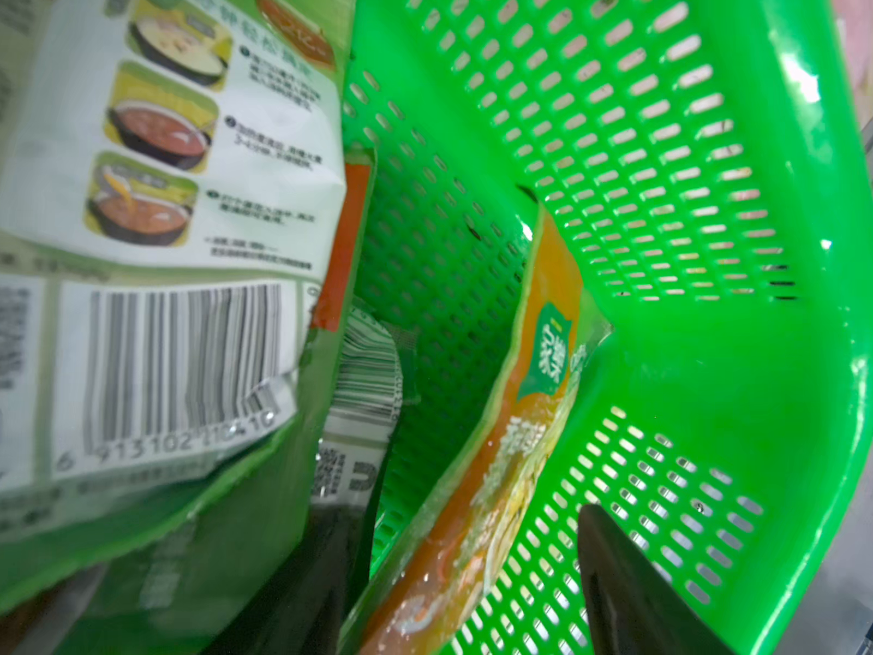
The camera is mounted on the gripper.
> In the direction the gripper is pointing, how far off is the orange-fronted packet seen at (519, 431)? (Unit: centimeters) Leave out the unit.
0.7
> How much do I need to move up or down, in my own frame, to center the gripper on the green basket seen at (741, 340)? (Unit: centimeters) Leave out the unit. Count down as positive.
-1.5
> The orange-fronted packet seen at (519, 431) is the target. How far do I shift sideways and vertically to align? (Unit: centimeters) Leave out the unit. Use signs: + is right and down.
(+1.4, -2.3)
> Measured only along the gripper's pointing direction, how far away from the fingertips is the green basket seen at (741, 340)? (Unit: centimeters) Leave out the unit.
6.4
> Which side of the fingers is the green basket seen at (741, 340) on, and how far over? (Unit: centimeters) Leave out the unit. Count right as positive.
+11.0
